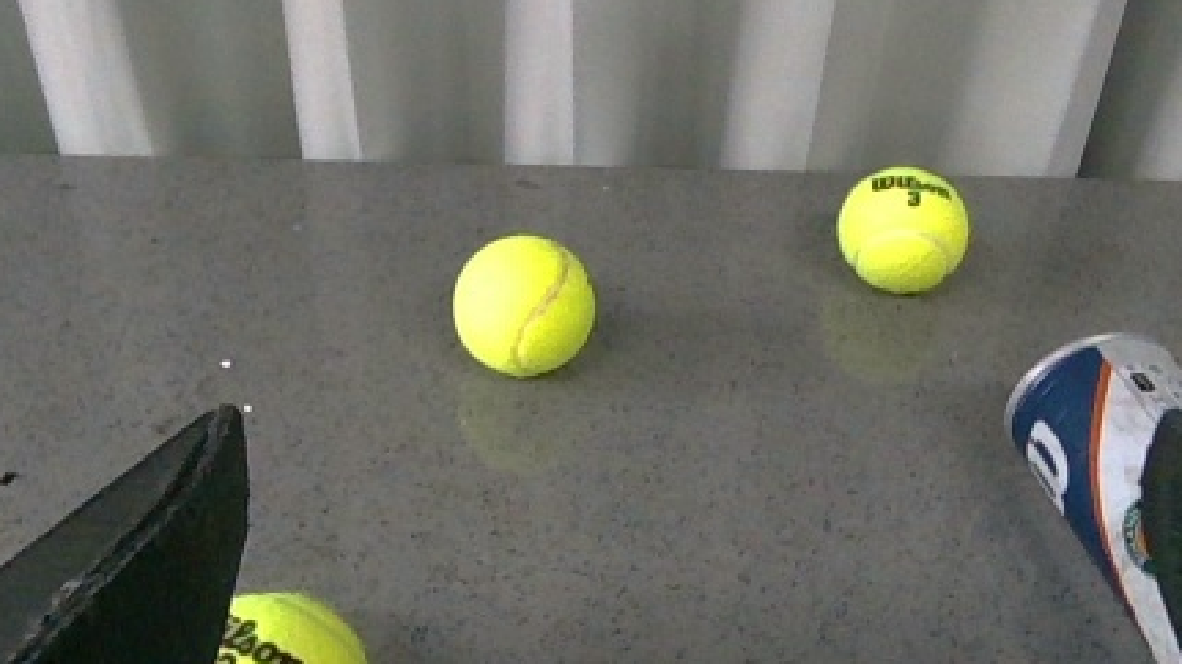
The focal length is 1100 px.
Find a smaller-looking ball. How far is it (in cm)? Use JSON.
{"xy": [900, 223], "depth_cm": 57.2}
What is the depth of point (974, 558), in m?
0.445
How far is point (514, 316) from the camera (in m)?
0.497
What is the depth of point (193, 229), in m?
0.630
